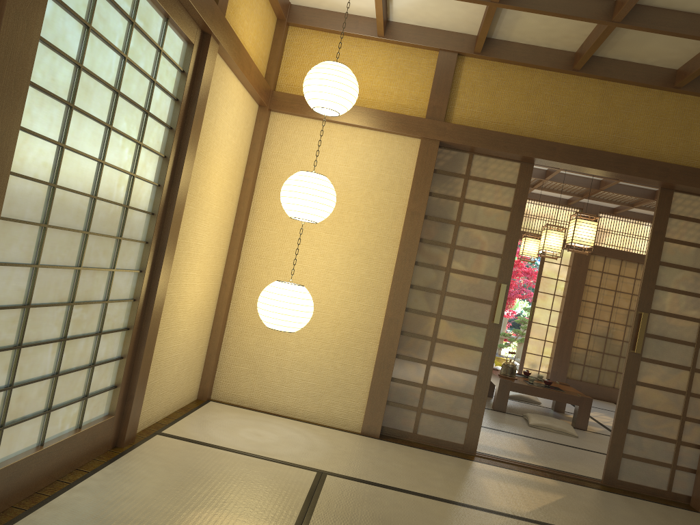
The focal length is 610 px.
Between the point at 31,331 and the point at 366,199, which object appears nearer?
the point at 31,331

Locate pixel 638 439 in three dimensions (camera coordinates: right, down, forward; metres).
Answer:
(2.12, 1.30, 4.45)

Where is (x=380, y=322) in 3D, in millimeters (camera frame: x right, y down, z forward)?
(226, 444, 4500)

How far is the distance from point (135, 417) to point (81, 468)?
1.56 feet

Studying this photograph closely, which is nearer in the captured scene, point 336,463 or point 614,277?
point 336,463

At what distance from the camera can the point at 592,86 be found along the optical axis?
4.44 meters

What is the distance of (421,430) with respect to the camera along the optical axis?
4.57m

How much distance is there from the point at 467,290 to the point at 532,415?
2.34 m

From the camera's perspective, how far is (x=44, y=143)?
6.94 feet

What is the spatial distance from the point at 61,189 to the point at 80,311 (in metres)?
0.59

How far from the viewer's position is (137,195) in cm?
291

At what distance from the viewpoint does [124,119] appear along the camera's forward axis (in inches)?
103

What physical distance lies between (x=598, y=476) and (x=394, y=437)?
1582 millimetres

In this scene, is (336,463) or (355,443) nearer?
(336,463)

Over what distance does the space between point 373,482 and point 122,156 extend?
218cm

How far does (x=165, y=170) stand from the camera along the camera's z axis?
10.2 feet

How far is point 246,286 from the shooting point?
459 cm

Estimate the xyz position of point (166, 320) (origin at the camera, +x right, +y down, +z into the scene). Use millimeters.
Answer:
(-1076, 339, 3554)

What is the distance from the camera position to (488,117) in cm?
449

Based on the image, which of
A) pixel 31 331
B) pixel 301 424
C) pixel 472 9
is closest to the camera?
pixel 31 331

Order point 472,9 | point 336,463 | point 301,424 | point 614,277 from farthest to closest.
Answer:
1. point 614,277
2. point 301,424
3. point 472,9
4. point 336,463

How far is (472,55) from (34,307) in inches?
137

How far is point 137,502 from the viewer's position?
2.55 meters
